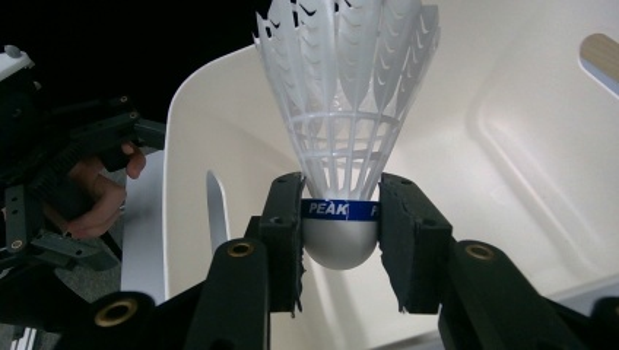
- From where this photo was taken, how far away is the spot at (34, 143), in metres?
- 0.204 m
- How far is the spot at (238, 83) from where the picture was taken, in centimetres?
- 20.8 cm
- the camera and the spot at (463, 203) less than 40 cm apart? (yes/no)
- Yes
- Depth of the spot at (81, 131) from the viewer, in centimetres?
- 22.3 cm
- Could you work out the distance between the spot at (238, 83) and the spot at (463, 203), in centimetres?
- 20.3 cm
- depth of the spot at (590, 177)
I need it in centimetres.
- 22.3 cm
